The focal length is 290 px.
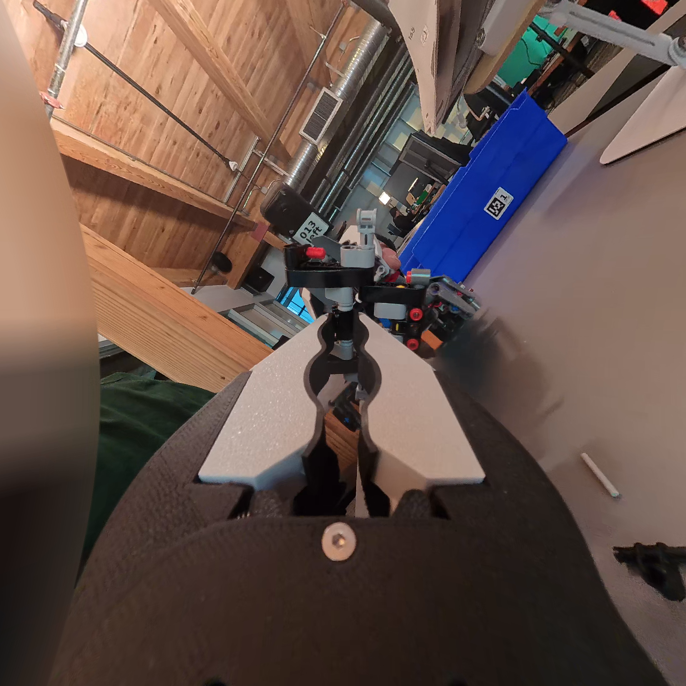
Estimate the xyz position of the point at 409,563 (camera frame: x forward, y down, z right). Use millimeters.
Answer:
(47, 36, 11)

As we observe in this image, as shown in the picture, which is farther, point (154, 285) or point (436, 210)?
point (154, 285)

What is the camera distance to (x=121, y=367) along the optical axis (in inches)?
118.46

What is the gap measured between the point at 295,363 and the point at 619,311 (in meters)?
0.209

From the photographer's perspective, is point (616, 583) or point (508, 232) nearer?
point (616, 583)

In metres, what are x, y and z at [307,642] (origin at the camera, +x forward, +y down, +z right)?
(0.039, 0.041, -0.005)

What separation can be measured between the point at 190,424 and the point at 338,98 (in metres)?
5.320

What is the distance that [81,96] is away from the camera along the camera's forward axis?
7.227 feet

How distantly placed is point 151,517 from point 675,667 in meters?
0.156

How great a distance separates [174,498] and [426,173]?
2.003m

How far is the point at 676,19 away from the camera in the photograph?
36.2 cm

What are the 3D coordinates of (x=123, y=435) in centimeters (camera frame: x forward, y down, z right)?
(30.6, 9.8, -23.4)

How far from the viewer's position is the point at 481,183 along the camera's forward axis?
45.2 centimetres

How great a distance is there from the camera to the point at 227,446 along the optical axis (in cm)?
7.0

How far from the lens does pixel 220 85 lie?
311.4 centimetres

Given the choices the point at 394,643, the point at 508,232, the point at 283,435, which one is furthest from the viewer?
the point at 508,232

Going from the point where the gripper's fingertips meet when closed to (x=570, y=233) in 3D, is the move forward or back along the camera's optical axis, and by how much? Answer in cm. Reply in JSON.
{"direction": "forward", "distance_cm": 13.3}

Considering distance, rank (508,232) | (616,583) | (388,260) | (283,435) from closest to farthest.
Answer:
(283,435) < (616,583) < (388,260) < (508,232)

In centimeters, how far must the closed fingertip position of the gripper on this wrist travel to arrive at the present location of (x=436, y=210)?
61.1

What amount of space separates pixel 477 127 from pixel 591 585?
4290 millimetres

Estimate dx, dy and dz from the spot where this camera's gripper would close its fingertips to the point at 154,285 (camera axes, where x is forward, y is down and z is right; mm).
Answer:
(665, -149, -536)

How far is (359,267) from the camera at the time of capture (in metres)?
0.129

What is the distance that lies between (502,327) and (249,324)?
466.7cm

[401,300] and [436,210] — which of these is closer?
[401,300]

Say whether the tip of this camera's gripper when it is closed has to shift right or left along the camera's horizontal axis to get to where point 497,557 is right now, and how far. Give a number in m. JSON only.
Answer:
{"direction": "right", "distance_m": 0.025}

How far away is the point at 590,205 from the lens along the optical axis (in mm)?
281

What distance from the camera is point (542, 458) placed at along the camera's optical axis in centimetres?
16.8
